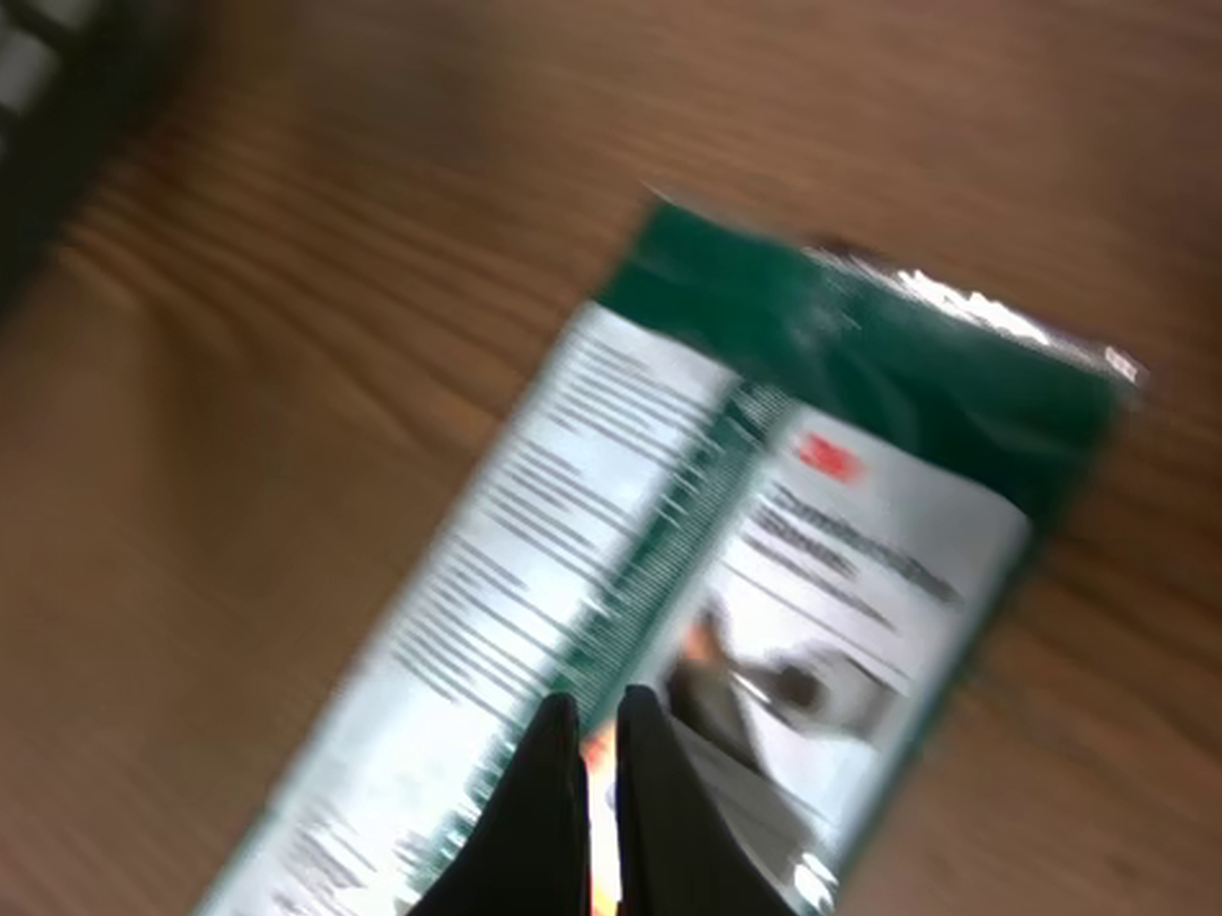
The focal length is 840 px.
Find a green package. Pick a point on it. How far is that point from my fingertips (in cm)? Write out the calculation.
Where the fingertips would meet: pixel (584, 765), depth ≈ 9.5 cm
Green package: pixel (780, 474), depth ≈ 21.6 cm
Forward = object depth - fingertip depth = 21.6 - 9.5 = 12.1 cm
Right of the fingertips ≈ 5.0 cm
Down from the fingertips ≈ -3.1 cm
Straight-line distance = √(forward² + right² + down²) = √(12.1² + 5.0² + (-3.1)²) = 13.5 cm
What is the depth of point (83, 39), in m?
0.311
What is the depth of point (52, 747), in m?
0.274
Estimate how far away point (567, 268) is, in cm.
26.6
